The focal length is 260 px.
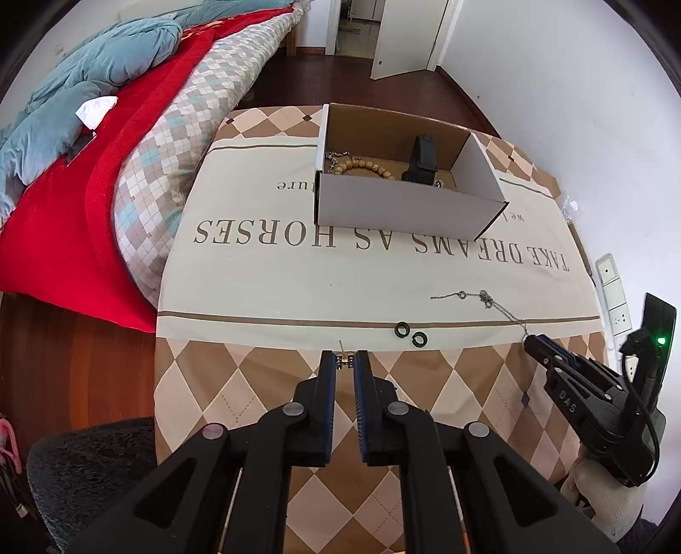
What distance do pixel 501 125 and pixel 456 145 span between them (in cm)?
131.1

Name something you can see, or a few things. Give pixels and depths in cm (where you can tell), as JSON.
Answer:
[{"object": "bead bracelet", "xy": [367, 165]}, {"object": "open white box", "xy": [404, 205], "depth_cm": 22.0}, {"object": "dark band", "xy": [424, 158]}, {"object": "printed cloth", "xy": [264, 294], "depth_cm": 21.8}, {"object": "small gold earring", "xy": [344, 360]}]

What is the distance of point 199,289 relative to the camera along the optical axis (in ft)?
0.70

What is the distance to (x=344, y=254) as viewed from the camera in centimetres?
24.2

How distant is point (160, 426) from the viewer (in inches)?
6.33

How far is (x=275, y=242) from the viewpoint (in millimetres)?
239

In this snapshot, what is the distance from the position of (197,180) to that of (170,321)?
0.578ft

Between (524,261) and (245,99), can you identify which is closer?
(524,261)

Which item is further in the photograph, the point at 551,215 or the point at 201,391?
the point at 551,215

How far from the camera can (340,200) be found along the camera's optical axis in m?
0.22

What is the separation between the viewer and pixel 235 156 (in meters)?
0.28

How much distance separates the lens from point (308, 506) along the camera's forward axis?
15.3cm

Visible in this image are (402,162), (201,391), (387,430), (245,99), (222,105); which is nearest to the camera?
(387,430)

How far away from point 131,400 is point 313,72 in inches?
77.53

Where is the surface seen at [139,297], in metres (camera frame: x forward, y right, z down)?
(0.312, -0.312, 0.012)

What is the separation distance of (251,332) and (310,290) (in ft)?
0.20

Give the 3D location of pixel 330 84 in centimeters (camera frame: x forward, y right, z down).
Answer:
(122.3, -7.1, -123.9)

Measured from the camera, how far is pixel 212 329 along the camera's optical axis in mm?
200
